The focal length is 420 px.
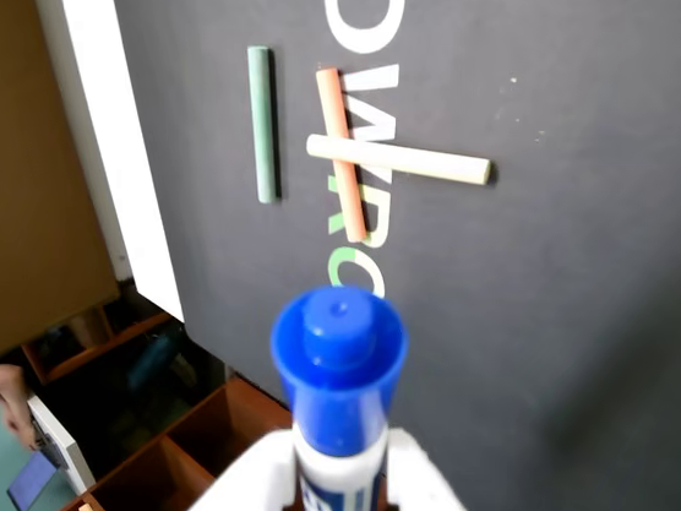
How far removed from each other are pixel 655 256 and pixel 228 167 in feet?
0.74

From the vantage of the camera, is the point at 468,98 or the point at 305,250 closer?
the point at 468,98

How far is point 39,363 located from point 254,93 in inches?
62.66

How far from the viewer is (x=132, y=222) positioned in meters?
0.38

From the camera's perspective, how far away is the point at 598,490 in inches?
7.43

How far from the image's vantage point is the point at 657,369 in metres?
0.15

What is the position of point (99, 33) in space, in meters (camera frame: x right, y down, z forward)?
(-0.167, -0.154, 0.299)

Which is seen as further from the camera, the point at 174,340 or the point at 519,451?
the point at 174,340

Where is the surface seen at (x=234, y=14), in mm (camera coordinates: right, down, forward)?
(-53, -122, 216)

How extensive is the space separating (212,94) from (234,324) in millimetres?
174

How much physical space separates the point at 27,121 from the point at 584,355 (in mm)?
481

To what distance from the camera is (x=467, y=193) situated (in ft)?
0.57

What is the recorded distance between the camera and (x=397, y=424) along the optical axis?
10.32 inches

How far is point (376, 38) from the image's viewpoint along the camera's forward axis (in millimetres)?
173

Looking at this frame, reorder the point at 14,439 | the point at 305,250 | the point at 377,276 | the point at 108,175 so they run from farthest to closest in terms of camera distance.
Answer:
1. the point at 14,439
2. the point at 108,175
3. the point at 305,250
4. the point at 377,276

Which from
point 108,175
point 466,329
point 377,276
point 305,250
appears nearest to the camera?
point 466,329

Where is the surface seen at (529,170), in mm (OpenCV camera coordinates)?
(70, -31, 155)

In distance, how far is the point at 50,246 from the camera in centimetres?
45.3

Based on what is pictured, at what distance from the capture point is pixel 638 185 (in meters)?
0.14

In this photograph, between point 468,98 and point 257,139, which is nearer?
point 468,98

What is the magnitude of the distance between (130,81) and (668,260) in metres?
0.32

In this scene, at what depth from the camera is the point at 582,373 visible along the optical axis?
17.2 cm

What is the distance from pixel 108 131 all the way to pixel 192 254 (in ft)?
0.39
